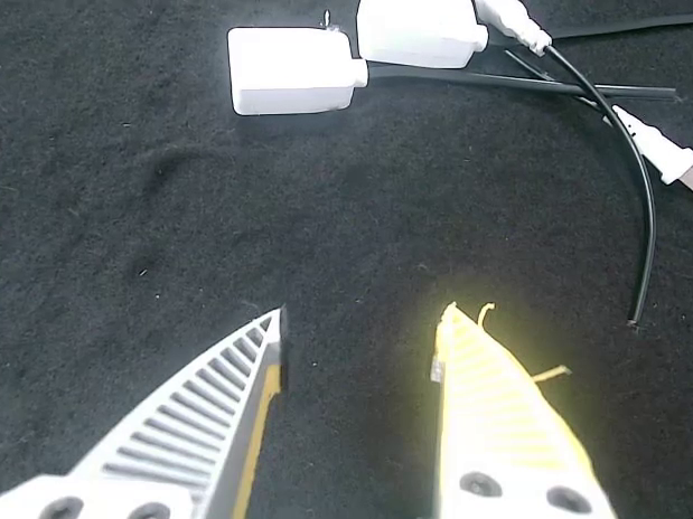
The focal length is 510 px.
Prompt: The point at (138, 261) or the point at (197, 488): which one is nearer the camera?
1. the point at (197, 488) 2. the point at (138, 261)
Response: 1

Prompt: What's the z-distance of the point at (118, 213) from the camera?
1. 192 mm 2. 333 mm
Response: 1

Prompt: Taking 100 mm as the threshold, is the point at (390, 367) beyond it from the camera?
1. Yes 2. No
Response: 1

